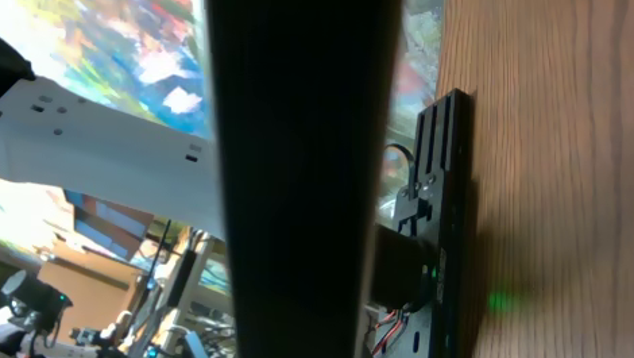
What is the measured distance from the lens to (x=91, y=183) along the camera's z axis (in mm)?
276

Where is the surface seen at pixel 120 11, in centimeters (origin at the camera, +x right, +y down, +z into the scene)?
(-45.7, -38.9, 97.2)

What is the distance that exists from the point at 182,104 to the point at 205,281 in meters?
0.578

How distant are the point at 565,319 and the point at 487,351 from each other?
0.205ft

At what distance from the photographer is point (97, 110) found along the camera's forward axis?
28.4cm

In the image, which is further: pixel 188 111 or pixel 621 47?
pixel 188 111

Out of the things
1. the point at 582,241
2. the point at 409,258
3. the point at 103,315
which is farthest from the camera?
the point at 103,315

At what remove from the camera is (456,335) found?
13.45 inches

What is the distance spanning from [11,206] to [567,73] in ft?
11.331

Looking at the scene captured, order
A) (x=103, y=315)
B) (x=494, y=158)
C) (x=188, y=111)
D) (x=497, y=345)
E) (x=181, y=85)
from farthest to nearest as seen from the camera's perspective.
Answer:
(x=103, y=315) > (x=188, y=111) > (x=181, y=85) > (x=494, y=158) > (x=497, y=345)

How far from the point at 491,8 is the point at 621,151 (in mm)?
269

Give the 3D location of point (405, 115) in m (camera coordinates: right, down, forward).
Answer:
(0.209, -0.153, 1.064)

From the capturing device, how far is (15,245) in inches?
147.84

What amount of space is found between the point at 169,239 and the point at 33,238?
2146 millimetres

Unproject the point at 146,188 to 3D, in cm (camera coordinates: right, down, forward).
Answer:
(-11.2, 0.6, 28.1)

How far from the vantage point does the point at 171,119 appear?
1.311 meters

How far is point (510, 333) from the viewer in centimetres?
30.7

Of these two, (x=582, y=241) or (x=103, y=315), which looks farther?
(x=103, y=315)

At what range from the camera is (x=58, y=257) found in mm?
3673

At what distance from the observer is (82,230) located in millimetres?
2130

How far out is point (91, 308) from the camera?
11.338 ft

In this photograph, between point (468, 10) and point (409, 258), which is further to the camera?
point (468, 10)

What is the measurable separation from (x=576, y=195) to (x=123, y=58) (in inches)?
43.86
